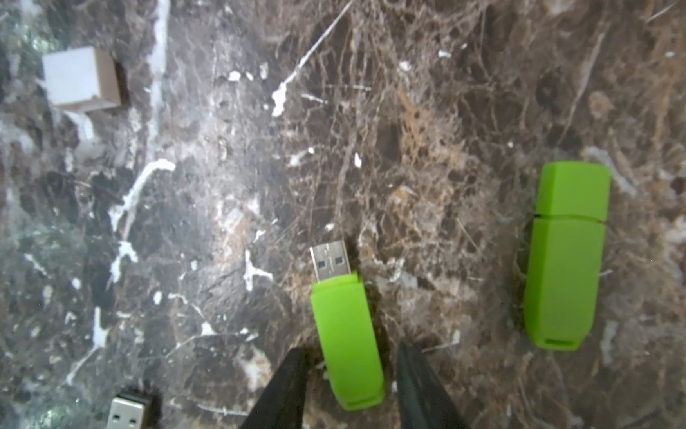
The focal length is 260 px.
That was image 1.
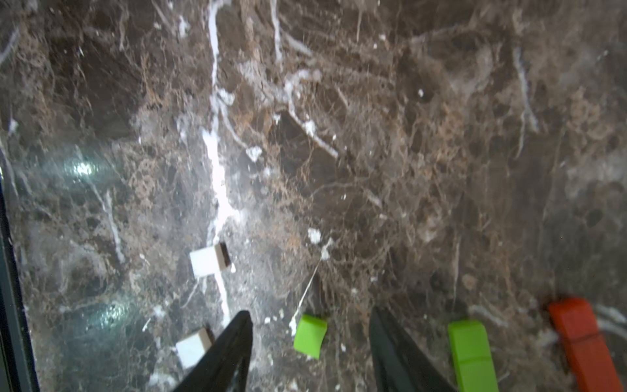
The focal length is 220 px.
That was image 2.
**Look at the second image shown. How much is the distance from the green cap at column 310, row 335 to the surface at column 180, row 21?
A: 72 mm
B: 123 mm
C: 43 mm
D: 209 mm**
D

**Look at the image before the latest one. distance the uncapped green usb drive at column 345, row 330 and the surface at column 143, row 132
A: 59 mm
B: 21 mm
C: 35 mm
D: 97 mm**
D

